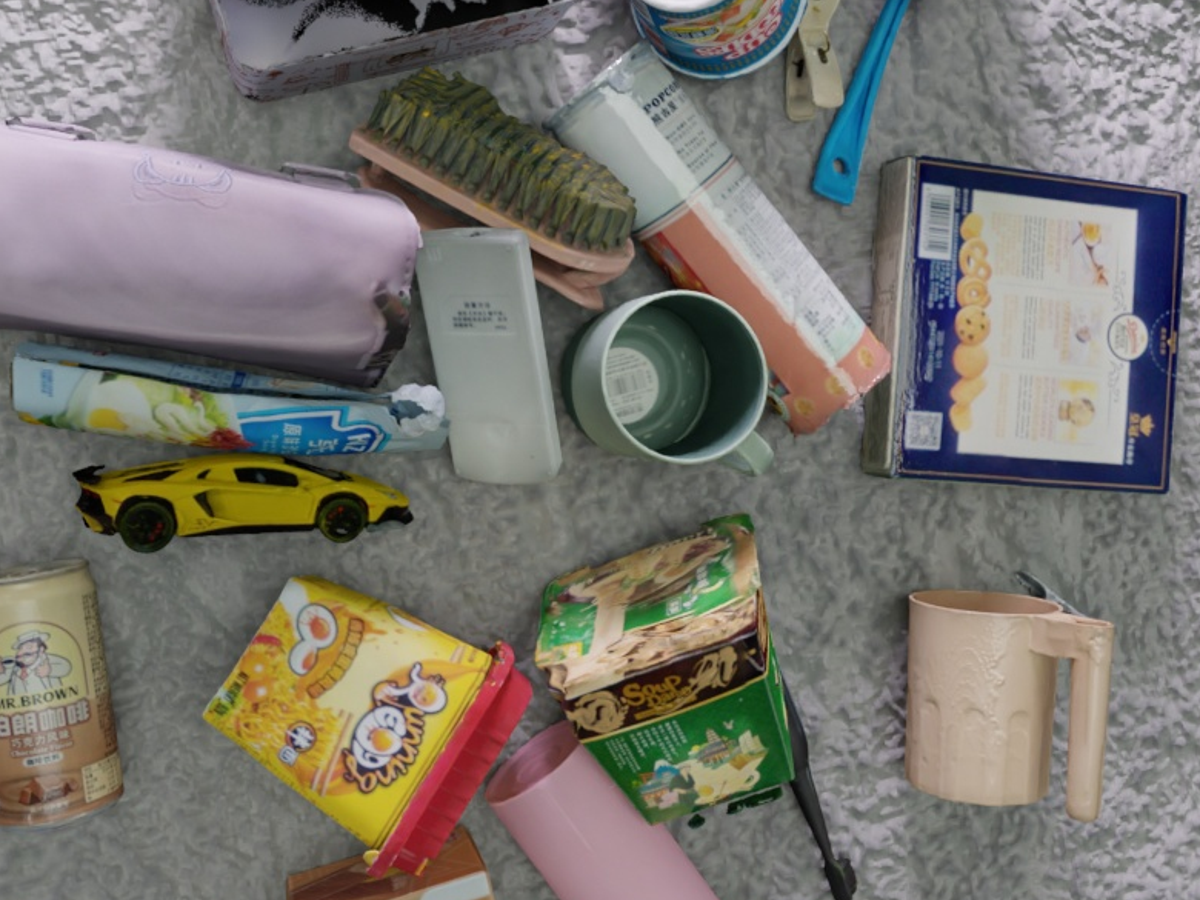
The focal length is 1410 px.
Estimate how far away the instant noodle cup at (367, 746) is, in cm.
67.6
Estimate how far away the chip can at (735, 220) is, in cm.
74.4
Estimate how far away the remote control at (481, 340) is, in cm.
69.9
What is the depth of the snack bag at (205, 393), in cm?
65.5
